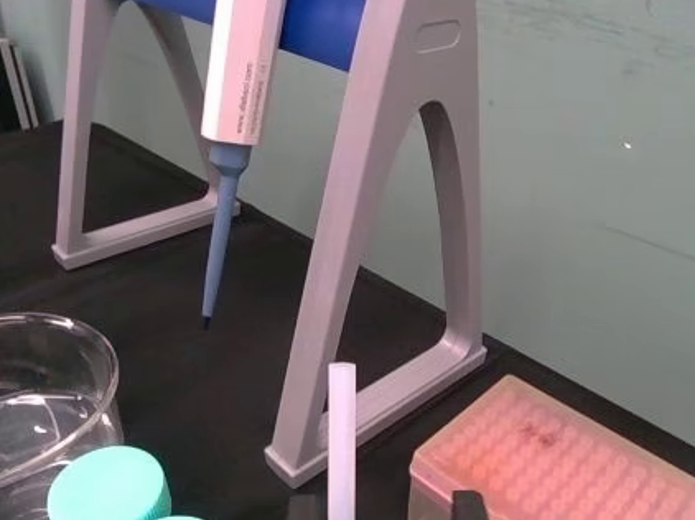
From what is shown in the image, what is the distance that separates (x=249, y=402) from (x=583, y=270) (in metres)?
0.448

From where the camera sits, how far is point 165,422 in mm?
378

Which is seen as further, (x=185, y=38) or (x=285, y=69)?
(x=285, y=69)

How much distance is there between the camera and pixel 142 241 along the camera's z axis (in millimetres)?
547

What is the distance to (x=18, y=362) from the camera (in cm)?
27.3

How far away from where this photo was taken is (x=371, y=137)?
27.4 centimetres

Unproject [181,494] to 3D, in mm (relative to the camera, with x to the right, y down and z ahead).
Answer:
(-87, 123, 335)

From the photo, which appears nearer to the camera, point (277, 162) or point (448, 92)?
point (448, 92)

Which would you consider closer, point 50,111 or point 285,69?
point 285,69

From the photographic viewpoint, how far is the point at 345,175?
0.936 feet

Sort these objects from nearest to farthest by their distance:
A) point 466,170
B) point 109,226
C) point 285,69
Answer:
1. point 466,170
2. point 109,226
3. point 285,69

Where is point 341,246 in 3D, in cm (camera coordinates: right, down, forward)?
(-0.3, -0.6, 29.1)

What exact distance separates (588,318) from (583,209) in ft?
0.415

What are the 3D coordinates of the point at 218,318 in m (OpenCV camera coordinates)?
(-0.093, 0.042, 0.467)

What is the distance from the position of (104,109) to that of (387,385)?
1188mm

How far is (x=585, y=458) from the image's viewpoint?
0.297 metres

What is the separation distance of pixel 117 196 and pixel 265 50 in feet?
1.229

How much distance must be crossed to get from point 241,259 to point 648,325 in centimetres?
42.9

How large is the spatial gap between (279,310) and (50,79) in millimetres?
1303

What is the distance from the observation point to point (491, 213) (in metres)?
0.760

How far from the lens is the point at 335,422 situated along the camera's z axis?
0.521 feet

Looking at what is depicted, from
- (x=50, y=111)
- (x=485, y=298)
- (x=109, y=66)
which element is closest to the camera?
(x=485, y=298)

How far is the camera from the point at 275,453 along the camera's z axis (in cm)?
34.4
